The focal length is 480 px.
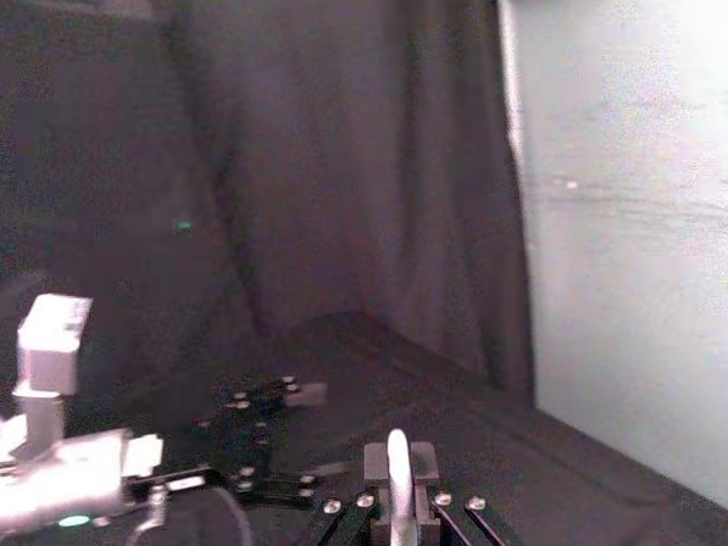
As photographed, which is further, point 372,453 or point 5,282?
point 5,282

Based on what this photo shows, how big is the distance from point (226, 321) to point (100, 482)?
0.49 meters

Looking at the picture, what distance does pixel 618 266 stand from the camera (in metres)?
0.72

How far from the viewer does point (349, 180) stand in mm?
803

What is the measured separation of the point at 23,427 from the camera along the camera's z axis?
0.957 ft

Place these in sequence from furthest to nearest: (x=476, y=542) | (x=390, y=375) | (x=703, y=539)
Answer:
(x=390, y=375) → (x=703, y=539) → (x=476, y=542)

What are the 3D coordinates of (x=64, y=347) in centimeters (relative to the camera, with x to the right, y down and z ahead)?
(-15.5, 3.9, 24.6)

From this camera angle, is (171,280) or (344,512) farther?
(171,280)

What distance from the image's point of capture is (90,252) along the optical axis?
69.1 centimetres

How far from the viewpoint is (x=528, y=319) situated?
2.845ft

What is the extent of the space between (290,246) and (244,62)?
0.954 feet

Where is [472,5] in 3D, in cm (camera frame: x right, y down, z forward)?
(16.6, -41.0, 73.3)

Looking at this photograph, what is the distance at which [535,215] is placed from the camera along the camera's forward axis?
2.698ft

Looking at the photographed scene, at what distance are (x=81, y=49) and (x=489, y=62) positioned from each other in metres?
0.58

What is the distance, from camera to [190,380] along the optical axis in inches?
28.97

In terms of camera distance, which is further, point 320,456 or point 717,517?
point 320,456

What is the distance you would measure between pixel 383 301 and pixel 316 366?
0.22 meters

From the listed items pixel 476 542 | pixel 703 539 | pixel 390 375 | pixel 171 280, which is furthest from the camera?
pixel 171 280

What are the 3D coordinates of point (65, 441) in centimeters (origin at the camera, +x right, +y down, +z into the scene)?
(-20.5, 11.6, 32.7)

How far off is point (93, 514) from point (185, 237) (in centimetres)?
47.8

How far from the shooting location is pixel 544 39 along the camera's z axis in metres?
0.71

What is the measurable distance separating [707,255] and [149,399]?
2.607 ft

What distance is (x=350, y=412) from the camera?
1.900ft
